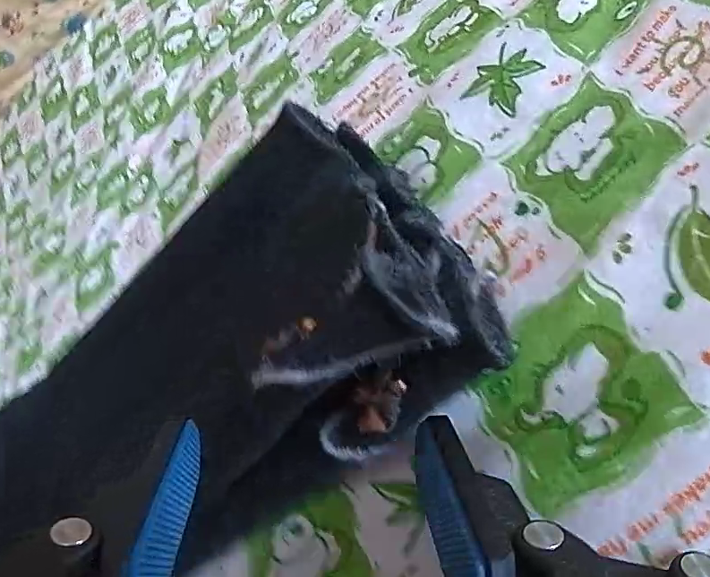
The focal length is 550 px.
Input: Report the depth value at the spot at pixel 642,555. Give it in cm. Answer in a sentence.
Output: The depth of the spot at pixel 642,555 is 8.4 centimetres.
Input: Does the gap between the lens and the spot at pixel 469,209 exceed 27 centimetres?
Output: No.
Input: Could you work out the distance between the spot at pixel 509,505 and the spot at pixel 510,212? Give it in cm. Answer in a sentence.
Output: The distance of the spot at pixel 509,505 from the spot at pixel 510,212 is about 8.2 centimetres.
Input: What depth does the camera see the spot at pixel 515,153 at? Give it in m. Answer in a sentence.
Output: The estimated depth of the spot at pixel 515,153 from the camera is 0.151 metres.
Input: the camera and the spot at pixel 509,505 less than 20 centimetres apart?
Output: Yes.
